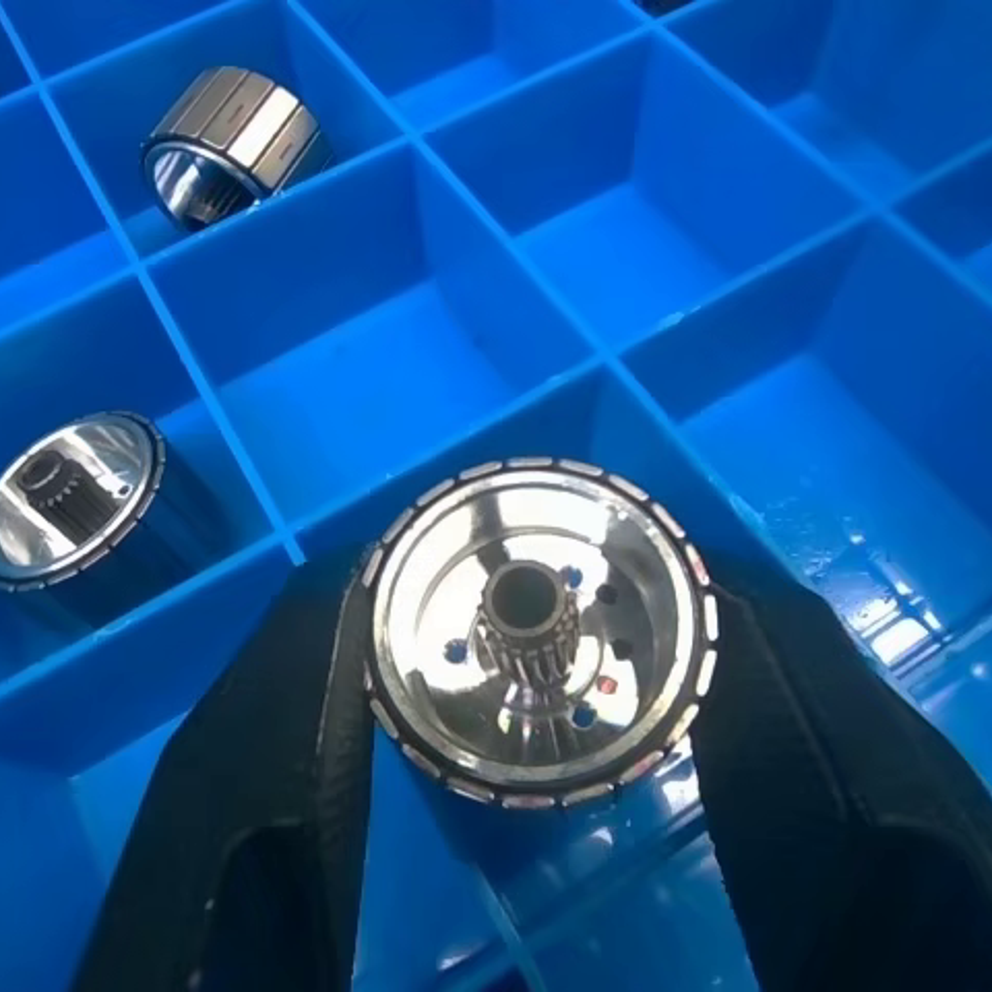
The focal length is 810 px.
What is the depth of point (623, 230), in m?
0.169
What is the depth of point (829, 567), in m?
0.131
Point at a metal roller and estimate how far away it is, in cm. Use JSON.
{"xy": [240, 139], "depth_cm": 14.9}
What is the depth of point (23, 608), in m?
0.126
